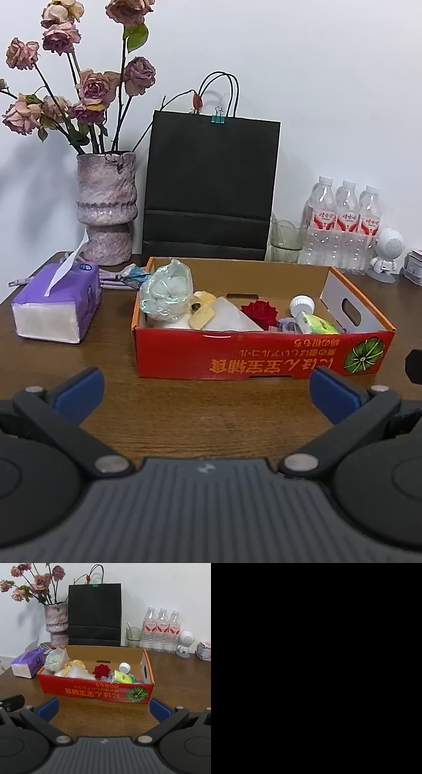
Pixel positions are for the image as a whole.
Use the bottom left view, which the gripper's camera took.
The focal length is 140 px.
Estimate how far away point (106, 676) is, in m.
0.47
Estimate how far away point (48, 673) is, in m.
0.43
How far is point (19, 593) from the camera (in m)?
0.48
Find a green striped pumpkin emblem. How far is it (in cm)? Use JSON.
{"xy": [136, 694], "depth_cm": 35.4}
